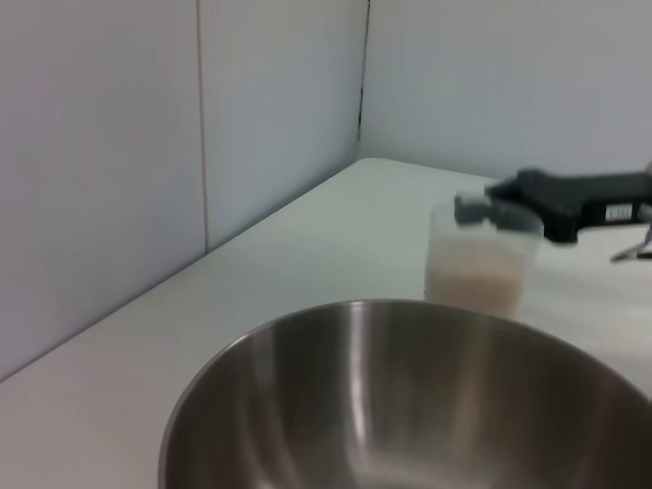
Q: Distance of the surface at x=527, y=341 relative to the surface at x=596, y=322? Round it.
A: 21 cm
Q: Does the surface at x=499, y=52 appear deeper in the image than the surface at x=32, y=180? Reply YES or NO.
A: YES
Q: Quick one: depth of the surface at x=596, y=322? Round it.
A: 52 cm
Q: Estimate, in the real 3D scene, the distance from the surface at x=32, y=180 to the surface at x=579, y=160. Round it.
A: 65 cm
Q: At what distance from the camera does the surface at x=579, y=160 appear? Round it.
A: 79 cm
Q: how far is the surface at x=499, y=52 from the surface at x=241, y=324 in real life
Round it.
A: 51 cm
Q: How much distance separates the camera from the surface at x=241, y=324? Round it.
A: 50 cm
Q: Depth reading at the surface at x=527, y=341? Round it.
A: 35 cm
